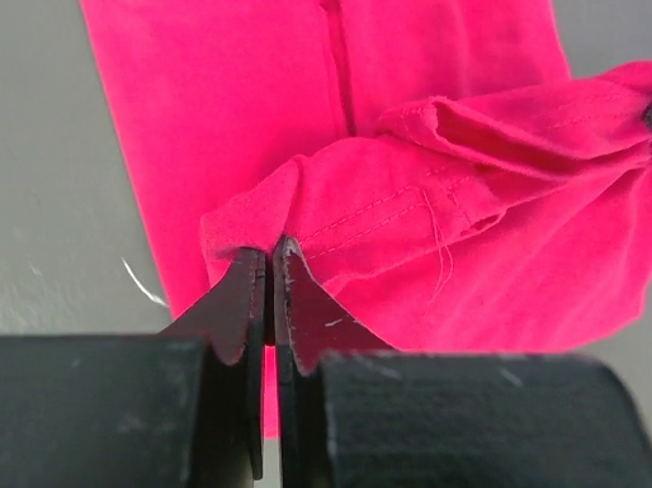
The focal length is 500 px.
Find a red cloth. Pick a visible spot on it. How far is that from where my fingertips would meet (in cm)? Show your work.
Where the fingertips would meet: pixel (270, 251), depth: about 14.9 cm
Red cloth: pixel (332, 66), depth: about 22.9 cm
Forward = object depth - fingertip depth = 22.9 - 14.9 = 8.0 cm
Right of the fingertips: about 2.9 cm
Down from the fingertips: about -7.5 cm
Distance = sqrt(forward^2 + right^2 + down^2) = sqrt(8.0^2 + 2.9^2 + (-7.5)^2) = 11.3 cm
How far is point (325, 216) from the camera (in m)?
0.150
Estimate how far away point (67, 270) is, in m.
0.224
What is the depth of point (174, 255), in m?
0.224
